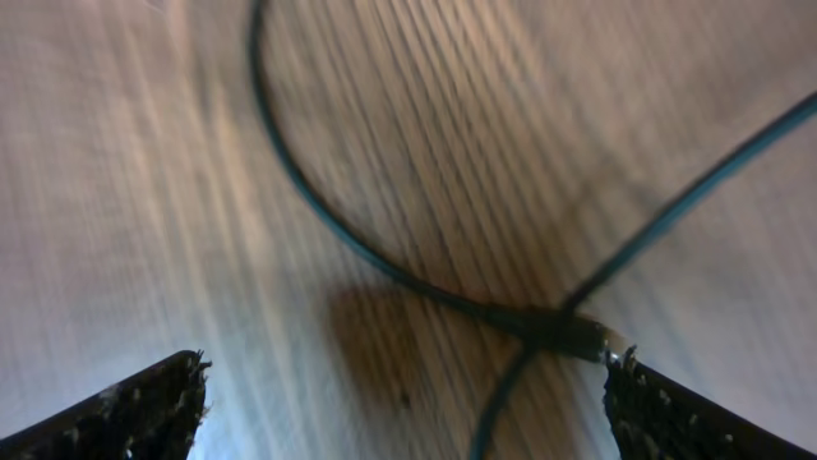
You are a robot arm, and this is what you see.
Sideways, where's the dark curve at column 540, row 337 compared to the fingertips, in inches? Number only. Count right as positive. +1.6
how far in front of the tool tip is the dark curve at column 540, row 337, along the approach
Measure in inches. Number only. 1.2
